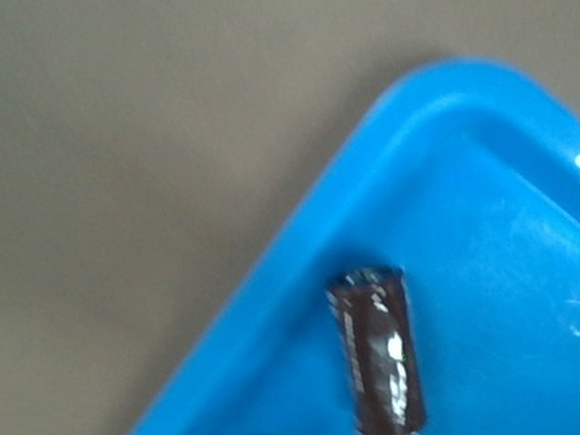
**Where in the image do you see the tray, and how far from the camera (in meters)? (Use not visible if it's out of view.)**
x=319, y=248, 0.21 m

